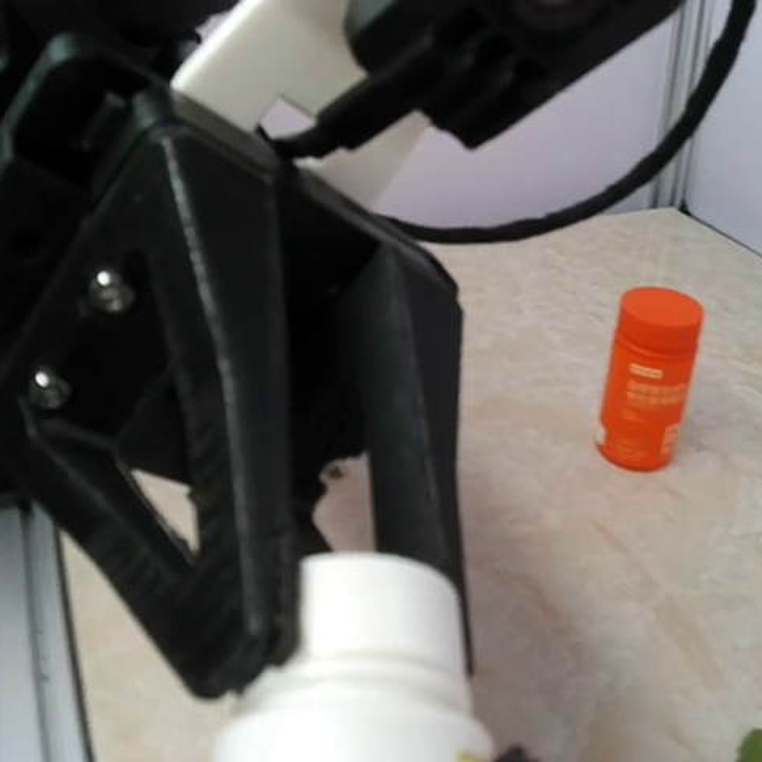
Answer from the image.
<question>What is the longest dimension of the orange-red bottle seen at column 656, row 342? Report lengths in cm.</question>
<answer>11.5</answer>
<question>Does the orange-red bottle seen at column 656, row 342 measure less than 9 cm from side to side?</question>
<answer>Yes</answer>
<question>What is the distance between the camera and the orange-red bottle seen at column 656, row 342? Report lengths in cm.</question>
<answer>44.8</answer>
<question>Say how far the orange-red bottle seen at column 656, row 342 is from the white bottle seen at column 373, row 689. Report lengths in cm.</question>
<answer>41.1</answer>
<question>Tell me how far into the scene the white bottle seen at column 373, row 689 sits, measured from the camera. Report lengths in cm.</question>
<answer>8.1</answer>
